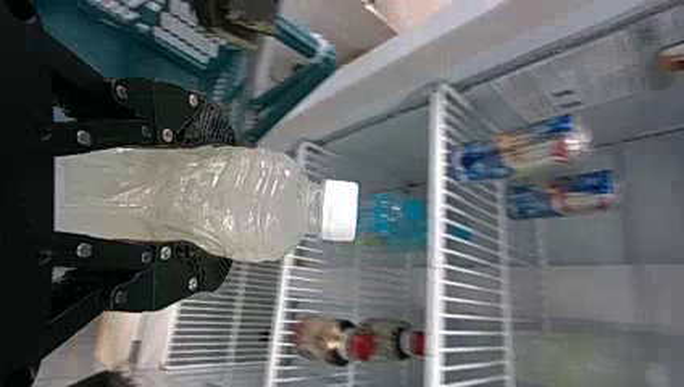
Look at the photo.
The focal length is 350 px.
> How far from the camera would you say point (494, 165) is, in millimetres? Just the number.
377
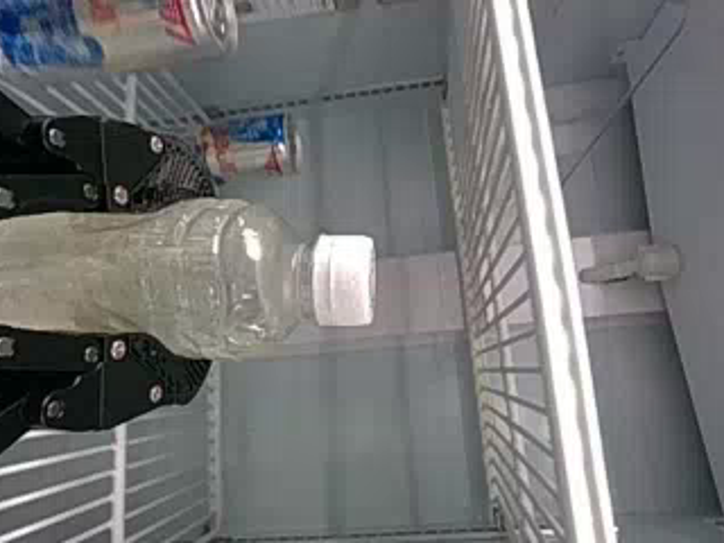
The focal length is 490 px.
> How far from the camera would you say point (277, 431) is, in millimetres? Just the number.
532
